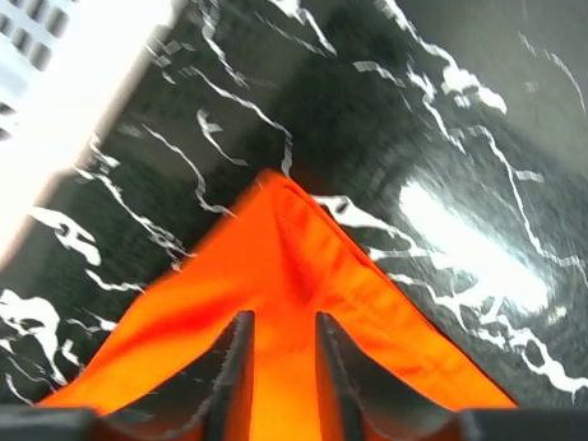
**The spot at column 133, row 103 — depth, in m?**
Maybe 0.217 m.

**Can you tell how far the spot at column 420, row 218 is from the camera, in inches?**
I'd estimate 8.3 in.

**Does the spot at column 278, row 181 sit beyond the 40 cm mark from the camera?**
nope

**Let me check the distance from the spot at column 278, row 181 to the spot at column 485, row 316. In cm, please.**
Close to 10.8 cm.

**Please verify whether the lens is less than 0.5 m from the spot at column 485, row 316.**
yep

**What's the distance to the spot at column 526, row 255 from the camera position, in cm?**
Depth: 20.9 cm.

